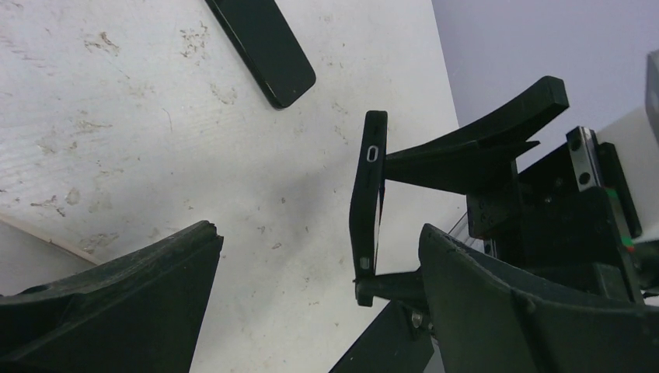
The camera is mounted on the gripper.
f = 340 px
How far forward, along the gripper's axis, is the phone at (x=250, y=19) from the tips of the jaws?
The fingertips would draw level with the phone at (x=250, y=19) after a forward move of 235 mm.

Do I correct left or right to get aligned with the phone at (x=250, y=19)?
The side of the gripper that the phone at (x=250, y=19) is on is the left.

